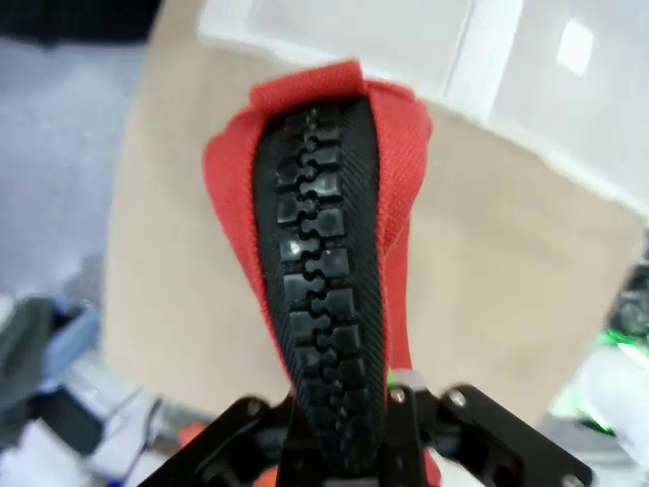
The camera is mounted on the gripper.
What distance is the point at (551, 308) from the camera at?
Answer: Close to 368 mm.
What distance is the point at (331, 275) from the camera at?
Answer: Close to 73 mm.
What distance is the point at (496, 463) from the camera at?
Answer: Close to 80 mm.
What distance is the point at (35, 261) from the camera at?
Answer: Close to 1406 mm.
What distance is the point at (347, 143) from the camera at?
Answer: Close to 76 mm.
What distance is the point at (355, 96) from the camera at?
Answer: Close to 87 mm.
